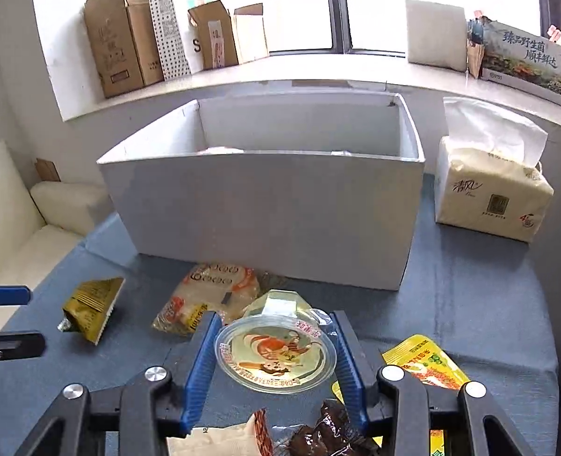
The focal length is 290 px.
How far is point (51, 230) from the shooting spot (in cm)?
90.8

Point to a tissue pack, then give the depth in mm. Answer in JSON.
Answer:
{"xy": [492, 198], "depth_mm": 243}

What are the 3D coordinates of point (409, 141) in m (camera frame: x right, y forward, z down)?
(0.113, 0.228, -0.077)

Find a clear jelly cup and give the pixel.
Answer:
[275,357]

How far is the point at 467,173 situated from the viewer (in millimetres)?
244

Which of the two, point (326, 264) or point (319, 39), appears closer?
point (326, 264)

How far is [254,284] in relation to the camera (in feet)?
0.771

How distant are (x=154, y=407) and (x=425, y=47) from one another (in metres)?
0.806

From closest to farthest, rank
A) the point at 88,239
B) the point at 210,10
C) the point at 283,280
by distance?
the point at 283,280, the point at 88,239, the point at 210,10

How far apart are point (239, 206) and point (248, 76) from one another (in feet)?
1.213

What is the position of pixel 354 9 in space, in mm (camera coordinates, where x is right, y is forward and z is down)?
(242, 711, -712)

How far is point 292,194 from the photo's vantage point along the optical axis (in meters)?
0.200

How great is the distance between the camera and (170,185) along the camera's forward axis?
22.8cm

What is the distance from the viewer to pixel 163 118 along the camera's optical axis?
1.090 ft

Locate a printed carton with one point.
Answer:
(529,57)

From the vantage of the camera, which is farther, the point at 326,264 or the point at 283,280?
the point at 283,280

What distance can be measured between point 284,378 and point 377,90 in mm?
383

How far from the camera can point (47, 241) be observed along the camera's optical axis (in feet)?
2.781

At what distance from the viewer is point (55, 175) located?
0.921 meters

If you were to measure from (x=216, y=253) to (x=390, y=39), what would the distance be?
895 mm
